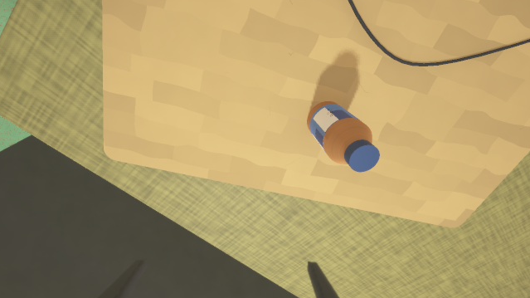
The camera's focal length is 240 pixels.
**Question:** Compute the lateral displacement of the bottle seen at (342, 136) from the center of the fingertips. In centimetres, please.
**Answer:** Right: 10.4 cm

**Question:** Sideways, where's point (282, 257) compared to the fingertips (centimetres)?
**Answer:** Right: 6.8 cm

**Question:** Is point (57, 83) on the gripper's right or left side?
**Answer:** Left

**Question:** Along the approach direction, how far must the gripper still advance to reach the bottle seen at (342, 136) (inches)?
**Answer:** 6.5 in

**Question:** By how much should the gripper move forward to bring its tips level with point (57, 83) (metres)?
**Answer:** 0.224 m

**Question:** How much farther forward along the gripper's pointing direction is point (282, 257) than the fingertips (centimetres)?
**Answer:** 32.8 cm

